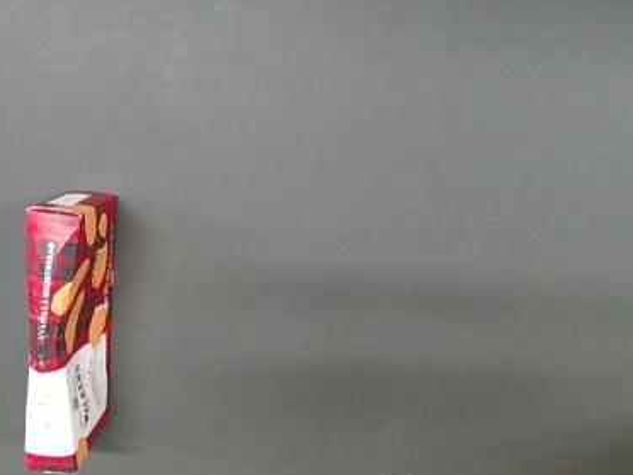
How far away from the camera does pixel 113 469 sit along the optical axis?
22.30 inches

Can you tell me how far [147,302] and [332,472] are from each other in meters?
0.230

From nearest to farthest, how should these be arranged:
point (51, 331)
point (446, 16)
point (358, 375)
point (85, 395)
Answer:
1. point (51, 331)
2. point (85, 395)
3. point (446, 16)
4. point (358, 375)

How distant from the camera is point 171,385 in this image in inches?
21.92

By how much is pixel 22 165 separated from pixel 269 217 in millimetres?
201

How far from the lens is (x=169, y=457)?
1.871ft

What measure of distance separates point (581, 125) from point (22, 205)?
0.450m

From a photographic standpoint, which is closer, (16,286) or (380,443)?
(16,286)

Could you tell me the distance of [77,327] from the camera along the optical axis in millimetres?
460

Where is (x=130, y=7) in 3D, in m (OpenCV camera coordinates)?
(-0.140, -0.172, 0.492)

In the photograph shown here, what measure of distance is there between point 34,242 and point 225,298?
170mm

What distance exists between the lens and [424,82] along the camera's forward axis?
1.738 feet

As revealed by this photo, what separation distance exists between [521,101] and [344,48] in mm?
144

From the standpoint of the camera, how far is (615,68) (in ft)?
1.791

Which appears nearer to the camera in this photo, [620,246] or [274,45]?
[274,45]

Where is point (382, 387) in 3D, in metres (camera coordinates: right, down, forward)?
(0.056, 0.131, 0.580)

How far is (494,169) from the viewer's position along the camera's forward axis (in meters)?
0.550

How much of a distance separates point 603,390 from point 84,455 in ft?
1.467

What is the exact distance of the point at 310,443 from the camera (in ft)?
1.919

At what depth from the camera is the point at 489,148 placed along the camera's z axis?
1.794ft

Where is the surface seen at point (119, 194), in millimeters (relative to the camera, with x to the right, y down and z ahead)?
(-159, -34, 520)

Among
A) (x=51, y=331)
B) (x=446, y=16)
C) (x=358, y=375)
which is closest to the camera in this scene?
(x=51, y=331)

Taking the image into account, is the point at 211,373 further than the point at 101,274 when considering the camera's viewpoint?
Yes
